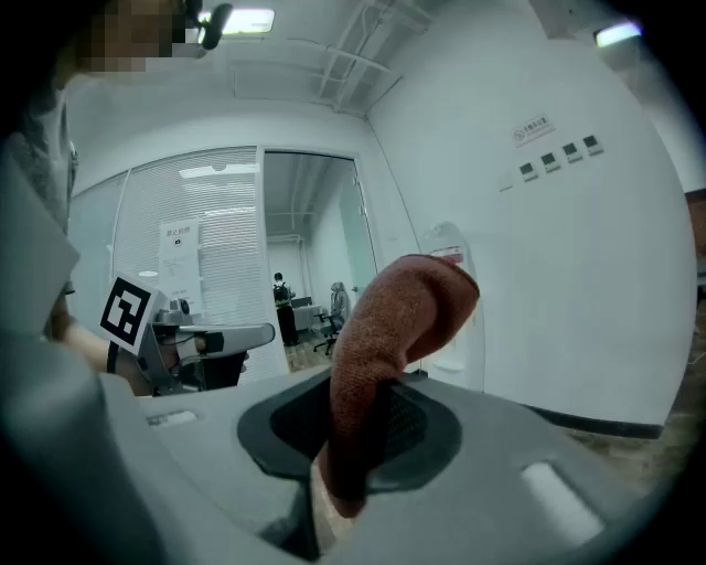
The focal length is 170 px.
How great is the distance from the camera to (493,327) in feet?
2.726

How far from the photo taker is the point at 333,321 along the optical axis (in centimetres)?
278.0

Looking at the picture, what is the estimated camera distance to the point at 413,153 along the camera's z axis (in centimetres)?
113.4

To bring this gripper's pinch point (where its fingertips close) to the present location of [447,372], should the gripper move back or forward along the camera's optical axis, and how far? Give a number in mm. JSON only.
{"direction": "forward", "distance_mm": 769}

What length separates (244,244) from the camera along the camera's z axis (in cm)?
102.7

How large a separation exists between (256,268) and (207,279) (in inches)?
13.83

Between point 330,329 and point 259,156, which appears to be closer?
point 259,156

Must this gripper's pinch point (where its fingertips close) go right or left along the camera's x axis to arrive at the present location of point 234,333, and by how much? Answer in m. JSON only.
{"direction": "left", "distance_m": 0.111}

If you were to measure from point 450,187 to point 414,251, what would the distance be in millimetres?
580

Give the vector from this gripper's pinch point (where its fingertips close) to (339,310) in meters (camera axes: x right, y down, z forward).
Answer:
(-0.228, 0.418, 2.886)

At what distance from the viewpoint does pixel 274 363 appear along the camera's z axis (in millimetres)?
1030

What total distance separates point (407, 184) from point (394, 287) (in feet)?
5.062

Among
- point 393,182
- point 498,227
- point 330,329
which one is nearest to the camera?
point 498,227

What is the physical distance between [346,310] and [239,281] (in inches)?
81.46

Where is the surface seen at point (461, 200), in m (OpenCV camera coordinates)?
(0.712, -0.550, 0.900)

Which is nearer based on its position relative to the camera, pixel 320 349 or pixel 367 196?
pixel 367 196

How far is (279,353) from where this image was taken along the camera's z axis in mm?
1050

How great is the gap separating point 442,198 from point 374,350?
1.309 m

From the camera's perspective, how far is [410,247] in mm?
1387

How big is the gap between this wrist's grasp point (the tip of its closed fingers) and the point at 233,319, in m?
1.183

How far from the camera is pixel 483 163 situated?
0.699 metres

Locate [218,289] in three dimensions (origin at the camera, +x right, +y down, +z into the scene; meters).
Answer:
(-0.895, 0.033, 0.944)

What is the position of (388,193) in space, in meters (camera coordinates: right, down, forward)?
(0.361, -0.898, 1.498)

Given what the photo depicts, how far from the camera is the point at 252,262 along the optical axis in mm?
1042

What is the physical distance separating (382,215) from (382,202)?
0.148 m

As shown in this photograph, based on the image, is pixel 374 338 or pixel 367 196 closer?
pixel 374 338

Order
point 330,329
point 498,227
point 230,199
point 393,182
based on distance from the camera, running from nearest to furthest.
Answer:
point 498,227
point 230,199
point 393,182
point 330,329
